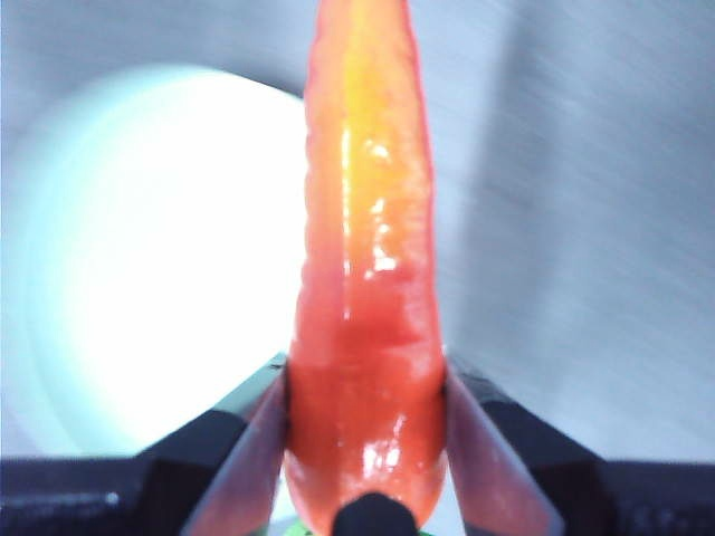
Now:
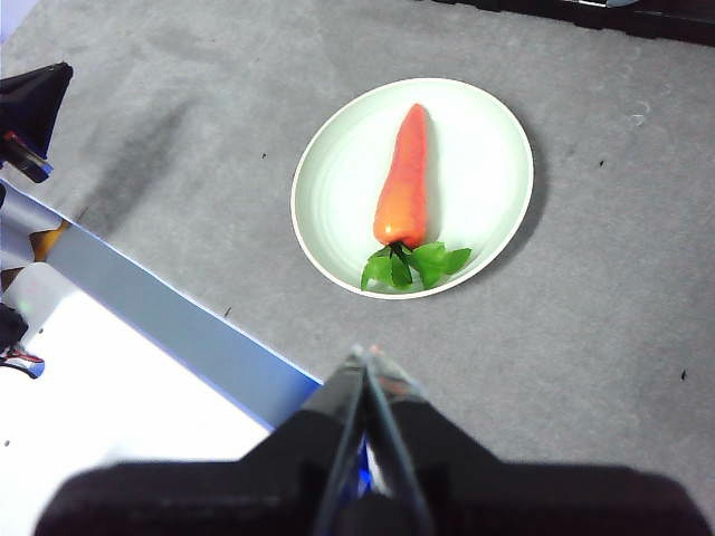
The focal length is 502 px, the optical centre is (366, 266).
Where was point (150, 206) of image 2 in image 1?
out of view
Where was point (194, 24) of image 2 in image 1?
out of view
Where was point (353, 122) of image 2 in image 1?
[86, 165]
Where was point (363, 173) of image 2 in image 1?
[131, 256]
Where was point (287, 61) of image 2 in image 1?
out of view
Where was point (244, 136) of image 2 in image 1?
out of view
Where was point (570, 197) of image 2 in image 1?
[477, 258]
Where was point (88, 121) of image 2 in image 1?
out of view
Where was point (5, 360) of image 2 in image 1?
out of view
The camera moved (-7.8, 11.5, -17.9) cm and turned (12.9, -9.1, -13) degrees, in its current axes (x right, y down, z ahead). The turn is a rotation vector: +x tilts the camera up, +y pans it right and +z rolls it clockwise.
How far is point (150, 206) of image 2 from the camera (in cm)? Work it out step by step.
In image 1: out of view, so can't triangulate
Estimated depth ≈ 51.6 cm
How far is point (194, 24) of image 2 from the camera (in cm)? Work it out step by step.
In image 1: out of view, so can't triangulate
Estimated depth ≈ 59.7 cm
